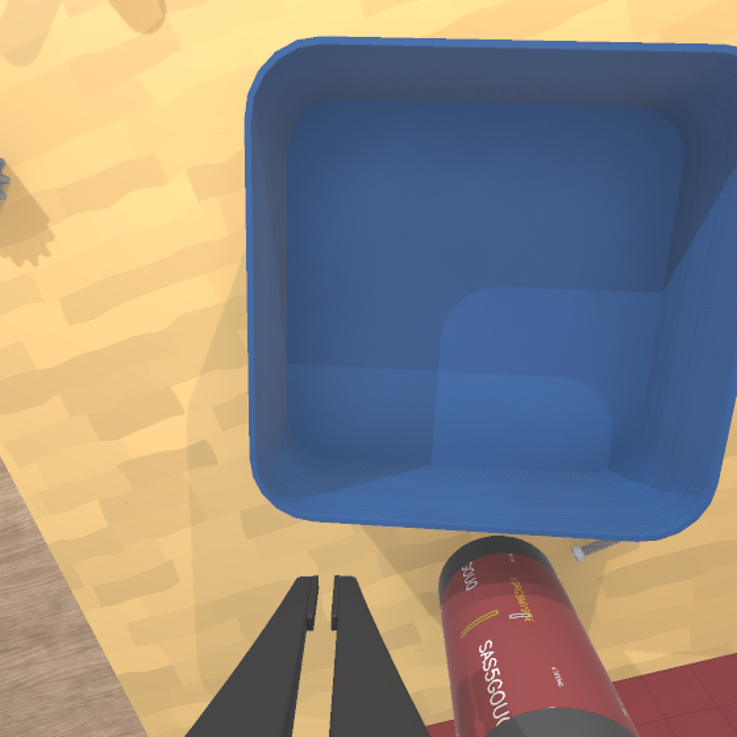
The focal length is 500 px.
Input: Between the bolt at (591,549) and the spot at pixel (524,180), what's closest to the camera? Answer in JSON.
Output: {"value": "spot at pixel (524,180)"}
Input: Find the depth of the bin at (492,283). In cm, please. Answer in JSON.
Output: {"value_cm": 21.5}
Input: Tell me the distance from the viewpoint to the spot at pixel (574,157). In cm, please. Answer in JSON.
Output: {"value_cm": 20.2}
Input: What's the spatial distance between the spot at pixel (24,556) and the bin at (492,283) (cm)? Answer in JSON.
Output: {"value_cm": 128.6}
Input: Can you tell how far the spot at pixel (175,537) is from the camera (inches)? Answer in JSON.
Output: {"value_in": 10.0}
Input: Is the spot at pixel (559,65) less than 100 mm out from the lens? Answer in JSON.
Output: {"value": false}
